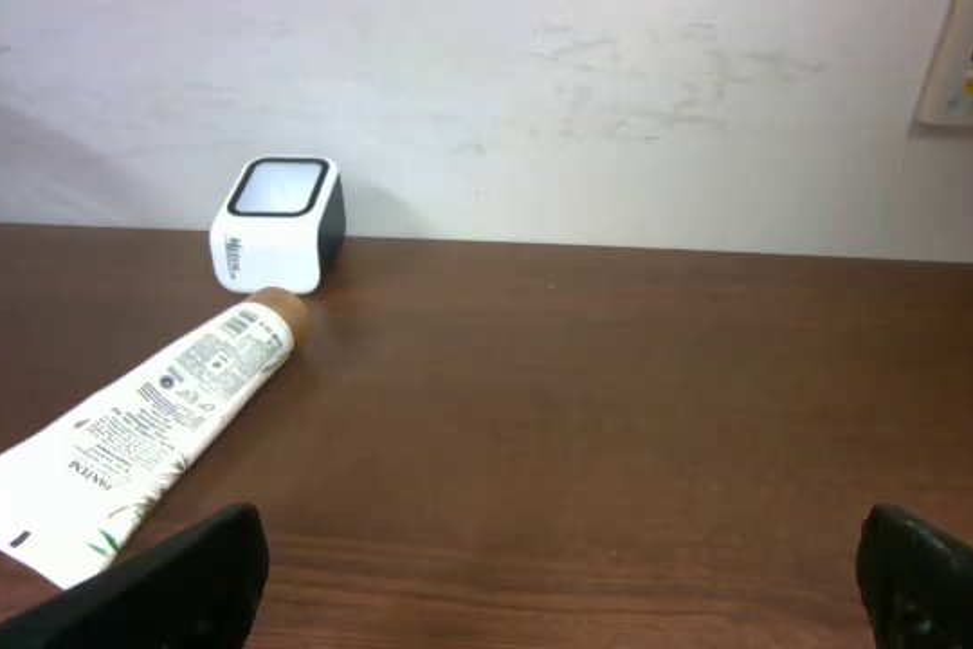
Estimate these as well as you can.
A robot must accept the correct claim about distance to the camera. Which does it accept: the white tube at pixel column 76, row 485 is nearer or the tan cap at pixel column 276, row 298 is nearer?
the white tube is nearer
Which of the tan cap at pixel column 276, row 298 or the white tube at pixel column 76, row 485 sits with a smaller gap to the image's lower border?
the white tube
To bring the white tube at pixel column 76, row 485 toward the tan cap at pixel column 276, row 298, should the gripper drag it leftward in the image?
no
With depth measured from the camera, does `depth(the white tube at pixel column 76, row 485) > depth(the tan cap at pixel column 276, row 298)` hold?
no
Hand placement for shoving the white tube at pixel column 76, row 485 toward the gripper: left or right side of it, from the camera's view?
left
